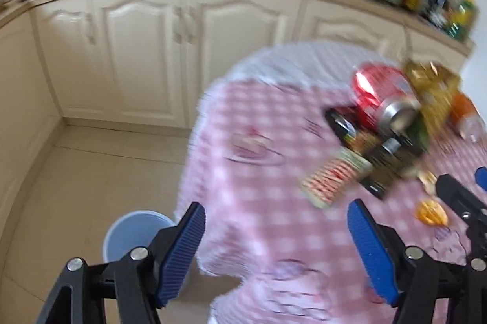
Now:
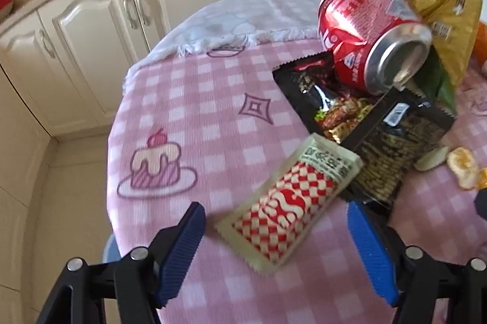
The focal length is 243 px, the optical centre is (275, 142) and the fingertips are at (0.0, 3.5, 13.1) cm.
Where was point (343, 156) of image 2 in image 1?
[362, 161]
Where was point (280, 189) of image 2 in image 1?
[330, 170]
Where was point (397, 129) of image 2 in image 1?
[392, 154]
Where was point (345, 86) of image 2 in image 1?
[365, 126]
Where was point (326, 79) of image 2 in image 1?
[354, 120]
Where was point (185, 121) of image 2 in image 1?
[270, 125]
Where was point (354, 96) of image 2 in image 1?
[370, 133]
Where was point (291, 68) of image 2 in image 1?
[334, 109]
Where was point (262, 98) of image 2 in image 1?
[316, 123]
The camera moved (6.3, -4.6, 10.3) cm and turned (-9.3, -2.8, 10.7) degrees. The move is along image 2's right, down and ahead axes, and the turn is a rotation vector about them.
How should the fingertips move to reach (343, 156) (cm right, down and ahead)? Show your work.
In image 1: (362, 161)
Lens distortion: small
With the camera's turn undone = (362, 161) rotated by (9.3, 2.8, -10.7) degrees = (375, 104)
Disparity in y = 104 − 156 = -52 px
Pixels from centre = 104 − 142 = -38 px
Depth = (focal length × move down − pixels from centre × move ahead) ÷ disparity = (243 × (-4.6) − (-38) × 10.3) ÷ (-52) = (-1117.8 − (-391.4)) ÷ (-52) = -726.4 ÷ (-52) = 14.0 cm
Right of the camera ≈ 4.1 cm
Down from the camera ≈ 0.8 cm
From the fingertips = (right, down, depth) − fingertips = (4.1, 0.8, 14.0) − (0.0, 3.5, 13.1) = (4.1, -2.7, 0.9) cm
Between the fingers? no
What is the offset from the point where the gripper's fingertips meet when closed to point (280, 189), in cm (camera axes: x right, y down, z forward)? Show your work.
In image 1: (330, 170)
Lens distortion: small
With the camera's turn undone = (330, 170) rotated by (9.3, 2.8, -10.7) degrees = (343, 119)
Disparity in y = 119 − 189 = -70 px
Pixels from centre = 119 − 142 = -23 px
Depth = (focal length × move down − pixels from centre × move ahead) ÷ disparity = (243 × (-4.6) − (-23) × 10.3) ÷ (-70) = (-1117.8 − (-236.9)) ÷ (-70) = -880.9 ÷ (-70) = 12.6 cm
Right of the camera = (x − centre x) × depth ÷ focal length = (280 − 275) × 12.6 ÷ 243 = 0.3 cm
Down from the camera = (y − centre y) × depth ÷ focal length = (189 − 142) × 12.6 ÷ 243 = 2.4 cm
From the fingertips = (right, down, depth) − fingertips = (0.3, 2.4, 12.6) − (0.0, 3.5, 13.1) = (0.3, -1.1, -0.5) cm
Between the fingers? maybe
